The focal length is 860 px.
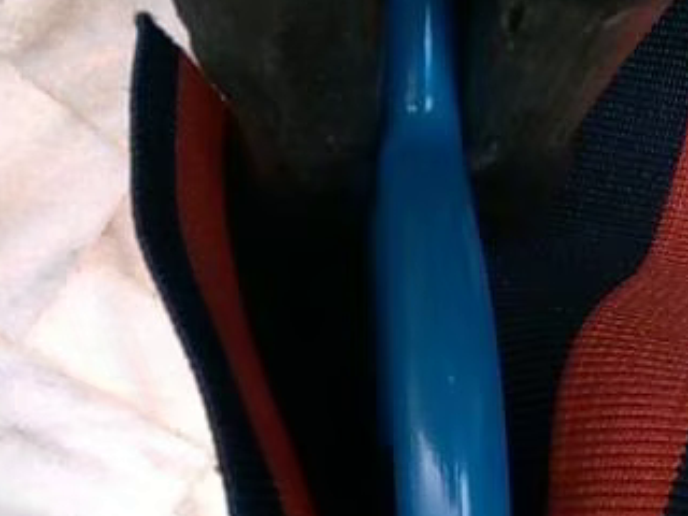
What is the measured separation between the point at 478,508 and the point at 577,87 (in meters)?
0.04

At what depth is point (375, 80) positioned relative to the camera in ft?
0.24

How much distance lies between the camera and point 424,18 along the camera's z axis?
0.247 feet

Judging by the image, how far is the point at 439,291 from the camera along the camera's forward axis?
0.07m

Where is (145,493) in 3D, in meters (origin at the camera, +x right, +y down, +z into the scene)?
(-0.238, 0.281, 1.012)

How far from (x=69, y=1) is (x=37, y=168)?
6.88 inches

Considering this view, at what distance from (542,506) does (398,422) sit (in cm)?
2.2

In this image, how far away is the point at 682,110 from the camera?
0.343ft

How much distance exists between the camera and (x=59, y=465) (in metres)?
1.01

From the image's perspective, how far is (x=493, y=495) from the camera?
7.1 cm

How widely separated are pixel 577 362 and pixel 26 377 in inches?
38.29

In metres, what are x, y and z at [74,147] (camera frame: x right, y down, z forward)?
(-0.277, -0.114, 0.879)

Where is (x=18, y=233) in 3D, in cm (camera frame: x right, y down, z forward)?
(-35.0, -2.7, 91.6)

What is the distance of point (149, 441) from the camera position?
0.99 metres

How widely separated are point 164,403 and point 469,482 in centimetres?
93.5

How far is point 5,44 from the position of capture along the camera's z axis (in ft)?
2.80

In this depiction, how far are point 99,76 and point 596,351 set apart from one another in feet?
2.73

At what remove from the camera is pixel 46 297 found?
93.8 centimetres
